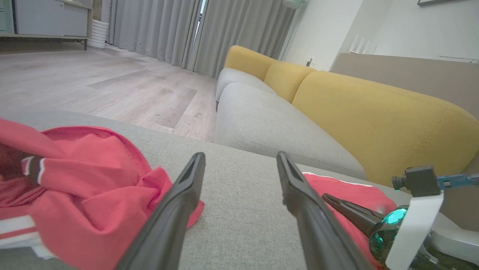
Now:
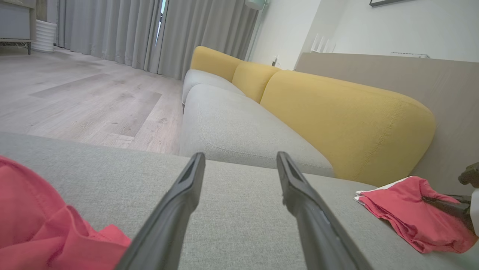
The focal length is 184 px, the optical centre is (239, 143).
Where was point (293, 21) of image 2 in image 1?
[332, 21]
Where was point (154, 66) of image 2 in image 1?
[191, 64]
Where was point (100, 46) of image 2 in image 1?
[144, 44]
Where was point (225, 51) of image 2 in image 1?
[259, 50]
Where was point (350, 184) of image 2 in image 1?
[381, 188]
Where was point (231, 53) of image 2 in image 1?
[265, 53]
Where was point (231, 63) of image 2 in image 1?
[264, 62]
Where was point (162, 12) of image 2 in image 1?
[201, 13]
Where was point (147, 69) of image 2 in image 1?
[184, 67]
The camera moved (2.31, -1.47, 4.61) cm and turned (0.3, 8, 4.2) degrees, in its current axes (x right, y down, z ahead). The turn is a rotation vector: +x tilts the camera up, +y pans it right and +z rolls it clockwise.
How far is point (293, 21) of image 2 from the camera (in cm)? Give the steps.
In image 1: (332, 21)
Lens distortion: small
Without the rotation = (332, 21) rotated by (-0.3, -8, -4.2) degrees = (293, 24)
Shift in y = 24 - 21 = 3 px, too small to triangulate
Depth ≈ 195.3 cm
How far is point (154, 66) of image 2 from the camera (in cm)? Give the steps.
In image 1: (191, 64)
Lens distortion: small
Without the rotation = (191, 64) rotated by (-0.3, -8, -4.2) degrees = (156, 66)
Shift in x = 156 - 154 = 2 px, too small to triangulate
Depth ≈ 307.5 cm
